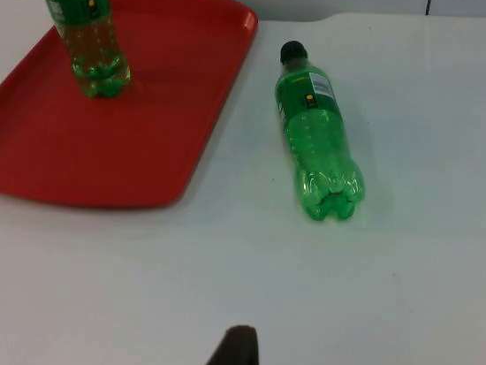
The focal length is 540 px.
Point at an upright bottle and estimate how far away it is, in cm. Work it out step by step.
Pixel: (89, 41)
Opposite edges: (66, 45), (115, 31)
Span in the image = √((115 - 66)² + (45 - 31)²) = 51 px
Physical span ≈ 5.2 cm
Distance = focal length × physical span / span in the image = 540 × 5.2 / 51 = 55.1 cm
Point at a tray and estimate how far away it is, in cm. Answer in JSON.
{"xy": [159, 120], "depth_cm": 58.8}
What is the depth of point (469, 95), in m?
0.603
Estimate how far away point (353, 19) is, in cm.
70.9
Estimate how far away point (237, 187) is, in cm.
52.6
